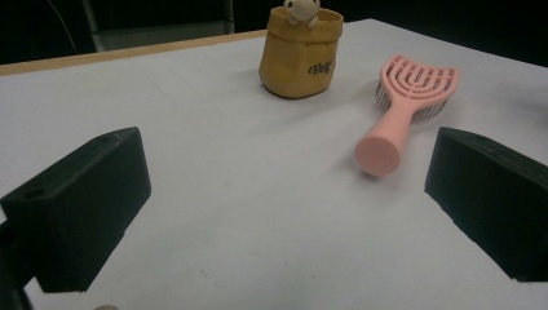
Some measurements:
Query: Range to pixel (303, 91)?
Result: about 293 millimeters
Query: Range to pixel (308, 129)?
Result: about 256 millimeters
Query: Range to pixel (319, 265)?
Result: about 150 millimeters
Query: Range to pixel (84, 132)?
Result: about 227 millimeters
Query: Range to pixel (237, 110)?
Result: about 274 millimeters
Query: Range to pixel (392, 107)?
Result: about 237 millimeters
